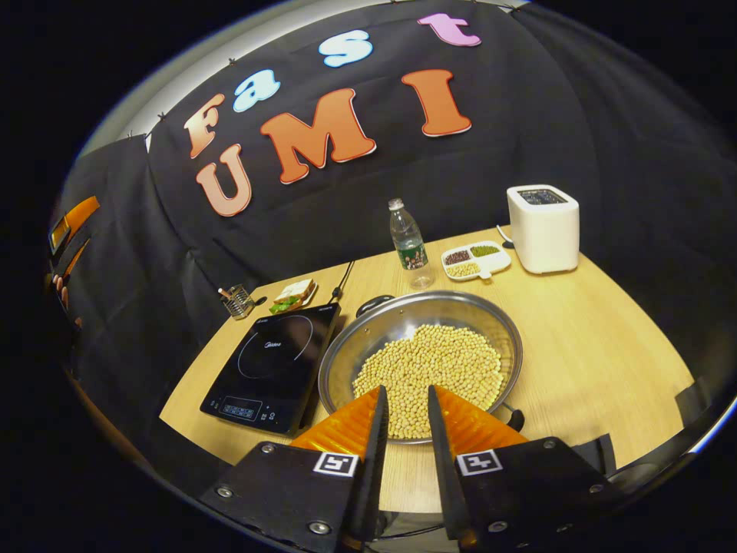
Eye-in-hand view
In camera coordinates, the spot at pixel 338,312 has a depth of 506 mm.
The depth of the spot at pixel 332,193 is 786 mm.
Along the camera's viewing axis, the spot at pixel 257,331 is 537 mm out.
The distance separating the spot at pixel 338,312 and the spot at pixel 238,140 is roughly 779 mm.
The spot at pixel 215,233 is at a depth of 872 mm.
